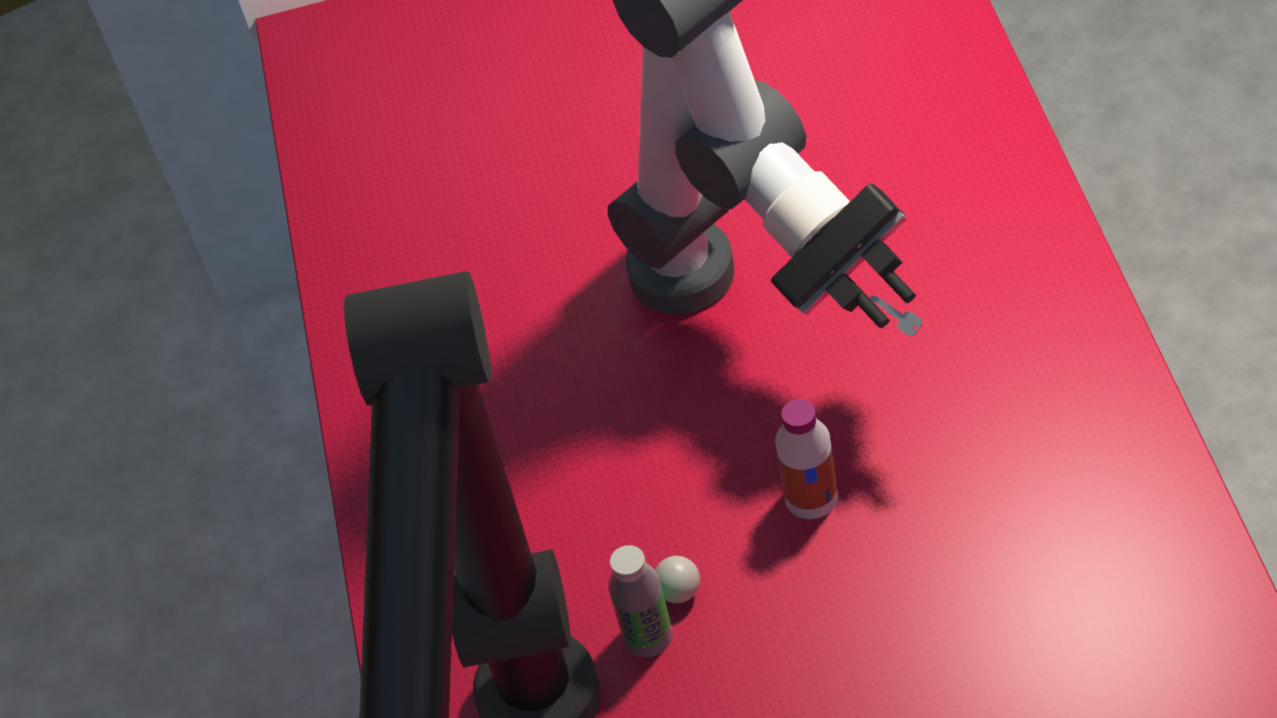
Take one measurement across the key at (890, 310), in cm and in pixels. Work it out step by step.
True size ≈ 5.2 cm
Endpoints: (871, 296), (918, 330)
Size in pixels = √((918 − 871)² + (330 − 296)²) = 58 px
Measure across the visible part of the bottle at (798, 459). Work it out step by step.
True size ≈ 4.8 cm
Endpoints: (779, 463), (831, 454)
Size in pixels = √((831 − 779)² + (463 − 454)²) = 53 px
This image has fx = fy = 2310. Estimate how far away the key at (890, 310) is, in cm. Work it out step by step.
Distance = focal length × true size / size in pixels = 2310 × 5.2 / 58 = 207.1 cm
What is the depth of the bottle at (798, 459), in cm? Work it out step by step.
Distance = focal length × true size / size in pixels = 2310 × 4.8 / 53 = 209.2 cm
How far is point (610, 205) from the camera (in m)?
2.269
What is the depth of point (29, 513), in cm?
330.5
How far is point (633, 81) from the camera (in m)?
2.554
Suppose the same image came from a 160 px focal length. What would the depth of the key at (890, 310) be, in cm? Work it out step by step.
Distance = focal length × true size / size in pixels = 160 × 5.2 / 58 = 14.3 cm
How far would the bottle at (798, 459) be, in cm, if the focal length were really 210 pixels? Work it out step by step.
Distance = focal length × true size / size in pixels = 210 × 4.8 / 53 = 19.0 cm
